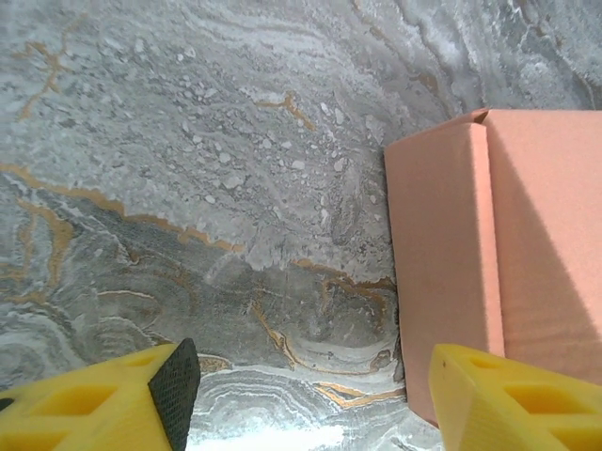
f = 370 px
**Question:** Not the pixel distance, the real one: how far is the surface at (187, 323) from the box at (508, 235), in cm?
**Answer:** 9.5 cm

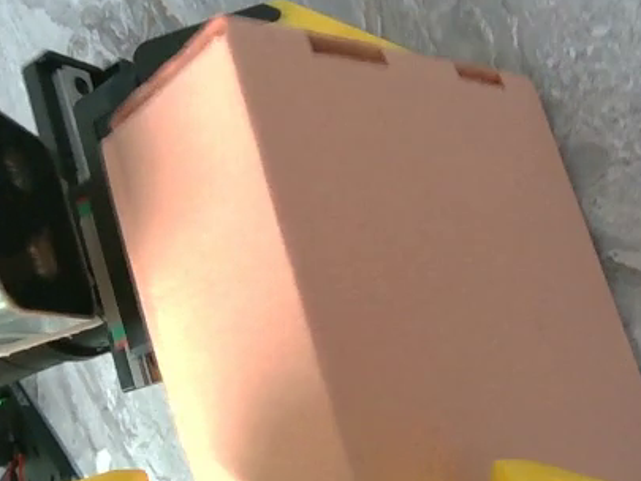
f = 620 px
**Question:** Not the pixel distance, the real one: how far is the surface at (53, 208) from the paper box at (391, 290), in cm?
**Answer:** 8.2 cm

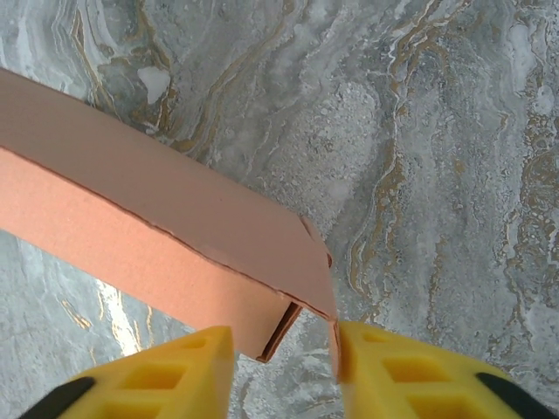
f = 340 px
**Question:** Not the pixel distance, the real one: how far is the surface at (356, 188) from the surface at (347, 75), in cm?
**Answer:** 6.8 cm

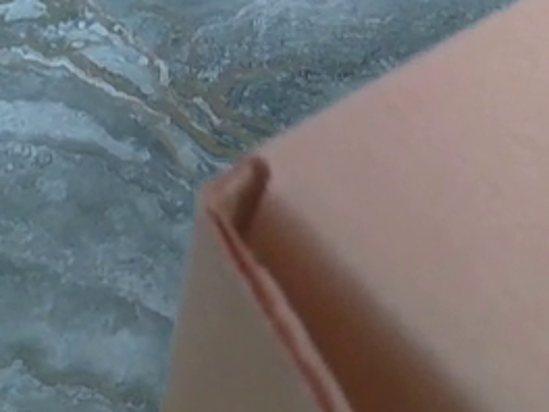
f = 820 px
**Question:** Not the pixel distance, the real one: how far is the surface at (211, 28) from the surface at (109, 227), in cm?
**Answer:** 6.7 cm

